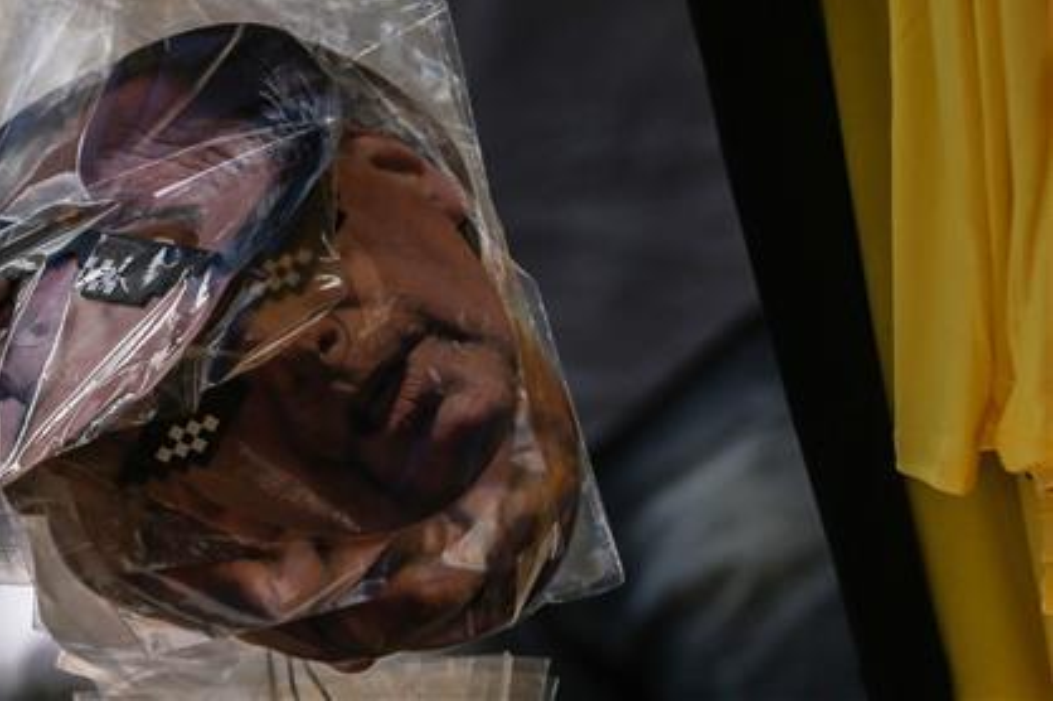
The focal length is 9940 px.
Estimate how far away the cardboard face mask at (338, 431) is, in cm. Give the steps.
Edge pixels: (457, 181), (81, 582)
Real span ≈ 21.8 cm
Apparent span = sqrt((457 - 81)^2 + (582 - 181)^2) = 550 px
Distance = focal length * real span / apparent span = 9940 * 21.8 / 550 = 394.0 cm
